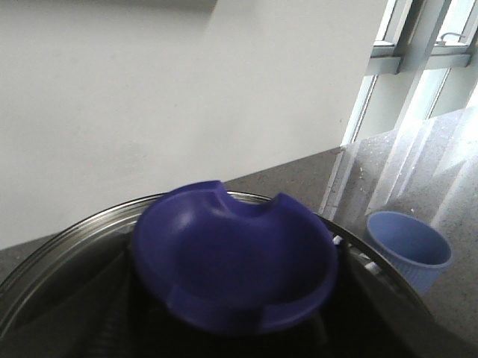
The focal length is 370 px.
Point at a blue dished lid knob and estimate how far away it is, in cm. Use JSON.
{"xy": [236, 268], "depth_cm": 11.1}
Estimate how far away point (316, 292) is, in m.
0.10
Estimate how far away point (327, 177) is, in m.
0.68
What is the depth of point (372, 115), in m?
1.70
